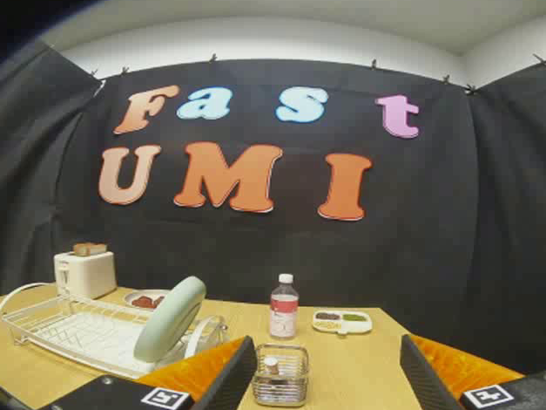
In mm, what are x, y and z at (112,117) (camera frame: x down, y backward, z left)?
(-446, -1026, 692)

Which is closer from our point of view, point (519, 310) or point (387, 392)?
point (387, 392)

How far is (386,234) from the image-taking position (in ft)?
2.85

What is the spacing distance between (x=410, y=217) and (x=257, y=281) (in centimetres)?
56.0

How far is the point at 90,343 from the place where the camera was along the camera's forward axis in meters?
0.42

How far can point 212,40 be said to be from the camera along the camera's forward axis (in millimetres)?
1176

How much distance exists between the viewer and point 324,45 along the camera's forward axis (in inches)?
45.19

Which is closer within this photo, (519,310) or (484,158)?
(519,310)

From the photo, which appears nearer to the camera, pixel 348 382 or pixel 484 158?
pixel 348 382

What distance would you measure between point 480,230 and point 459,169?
270mm

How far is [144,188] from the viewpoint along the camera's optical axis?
3.127 feet

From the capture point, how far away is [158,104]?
1.02 m

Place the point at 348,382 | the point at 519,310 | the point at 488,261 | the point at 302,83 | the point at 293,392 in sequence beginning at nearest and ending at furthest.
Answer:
the point at 293,392, the point at 348,382, the point at 519,310, the point at 488,261, the point at 302,83

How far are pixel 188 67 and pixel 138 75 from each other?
24.9 cm

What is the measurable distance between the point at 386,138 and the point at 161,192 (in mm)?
806

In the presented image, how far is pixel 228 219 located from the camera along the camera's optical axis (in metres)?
0.91

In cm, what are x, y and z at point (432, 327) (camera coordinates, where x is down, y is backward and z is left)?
(48.4, -79.6, -55.1)

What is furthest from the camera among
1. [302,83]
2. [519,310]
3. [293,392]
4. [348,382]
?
[302,83]

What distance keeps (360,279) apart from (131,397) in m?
0.88

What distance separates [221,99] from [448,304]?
1187 millimetres

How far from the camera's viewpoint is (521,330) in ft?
1.80

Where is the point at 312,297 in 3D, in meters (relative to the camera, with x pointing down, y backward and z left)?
(0.332, -0.853, -0.119)

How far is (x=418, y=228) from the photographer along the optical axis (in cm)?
85.8
